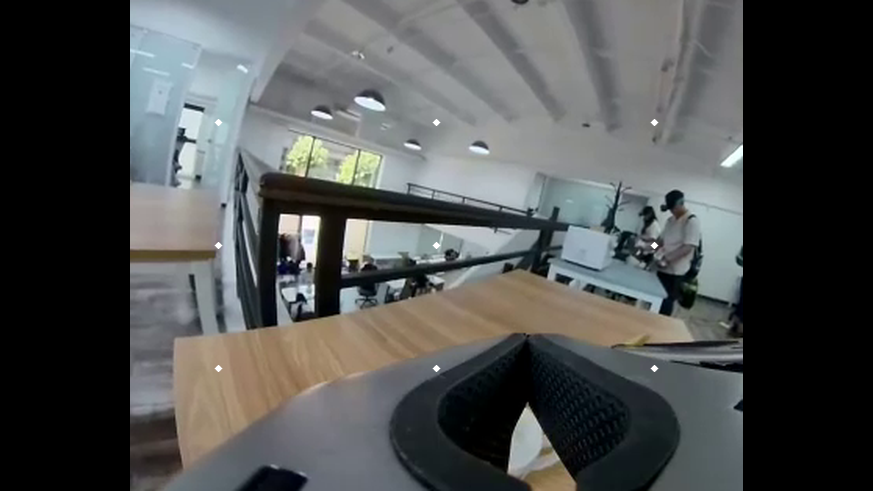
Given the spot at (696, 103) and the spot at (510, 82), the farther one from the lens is the spot at (510, 82).
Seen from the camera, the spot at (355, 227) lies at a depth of 21.6 ft.
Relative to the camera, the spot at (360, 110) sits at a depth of 18.7 ft.
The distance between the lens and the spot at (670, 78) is 5.2 ft.
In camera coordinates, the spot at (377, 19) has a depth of 9.5 ft.
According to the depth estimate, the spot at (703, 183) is 8.9 ft from the camera.
